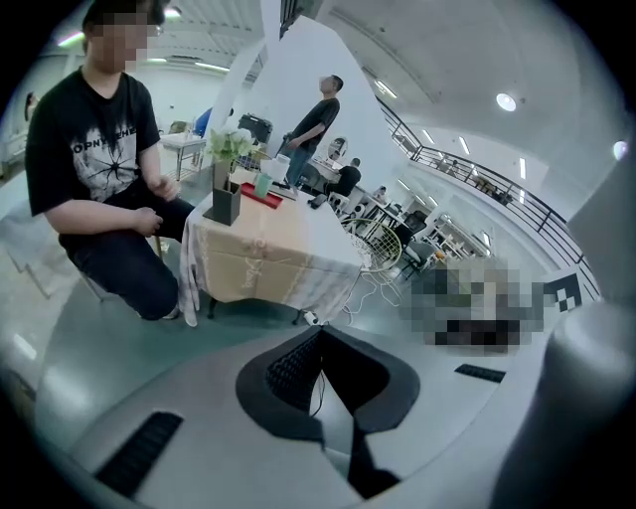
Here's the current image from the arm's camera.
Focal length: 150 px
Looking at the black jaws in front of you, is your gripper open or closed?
Your gripper looks partly open, with a gap between the jaws that narrows to where the tips meet.

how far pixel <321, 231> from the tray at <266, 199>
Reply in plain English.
Somewhere around 0.28 m.

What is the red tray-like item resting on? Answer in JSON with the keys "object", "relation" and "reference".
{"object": "red tray-like item", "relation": "on", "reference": "table with a tablecloth"}

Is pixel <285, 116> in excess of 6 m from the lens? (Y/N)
N.

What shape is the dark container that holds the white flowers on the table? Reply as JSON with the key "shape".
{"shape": "box-like"}

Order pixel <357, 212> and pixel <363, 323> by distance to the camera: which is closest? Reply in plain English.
Pixel <363, 323> is closer.

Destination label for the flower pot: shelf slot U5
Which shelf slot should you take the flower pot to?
Shelf slot U5

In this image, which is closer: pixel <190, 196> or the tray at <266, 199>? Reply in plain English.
The tray at <266, 199>.

